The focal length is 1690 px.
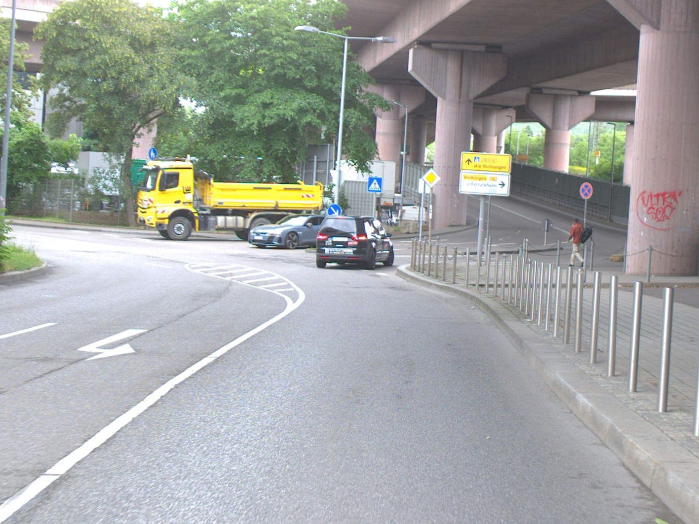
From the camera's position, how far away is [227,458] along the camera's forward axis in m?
10.7

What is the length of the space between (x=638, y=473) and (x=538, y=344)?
1011 cm

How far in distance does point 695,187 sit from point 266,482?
126ft

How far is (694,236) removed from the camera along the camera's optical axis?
46749 mm

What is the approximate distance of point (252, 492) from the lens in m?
9.27

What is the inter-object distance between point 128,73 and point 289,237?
16.2 metres

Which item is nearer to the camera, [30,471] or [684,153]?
[30,471]

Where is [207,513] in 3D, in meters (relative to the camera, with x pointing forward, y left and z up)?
(8.65, 0.73, -1.28)

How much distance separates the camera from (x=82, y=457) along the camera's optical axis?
10.5 m

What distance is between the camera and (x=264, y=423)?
40.7 ft

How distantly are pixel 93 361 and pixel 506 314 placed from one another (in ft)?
44.3

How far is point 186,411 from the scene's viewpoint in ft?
43.3

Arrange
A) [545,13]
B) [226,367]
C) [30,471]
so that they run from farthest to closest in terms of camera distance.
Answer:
[545,13] → [226,367] → [30,471]

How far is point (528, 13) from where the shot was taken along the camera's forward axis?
75.6m

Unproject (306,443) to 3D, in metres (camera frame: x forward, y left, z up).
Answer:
(11.31, 0.29, -1.21)

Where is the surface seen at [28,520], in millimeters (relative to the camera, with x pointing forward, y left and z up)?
(8209, 1560, -1248)

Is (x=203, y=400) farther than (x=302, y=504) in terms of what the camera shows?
Yes

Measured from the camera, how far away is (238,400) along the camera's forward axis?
14048 mm

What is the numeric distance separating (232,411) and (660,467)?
427 cm

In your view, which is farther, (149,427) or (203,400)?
(203,400)

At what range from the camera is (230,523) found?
8.34 meters

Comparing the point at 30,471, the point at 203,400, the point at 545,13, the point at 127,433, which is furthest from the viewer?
the point at 545,13

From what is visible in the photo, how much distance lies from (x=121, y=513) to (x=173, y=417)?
14.0 feet
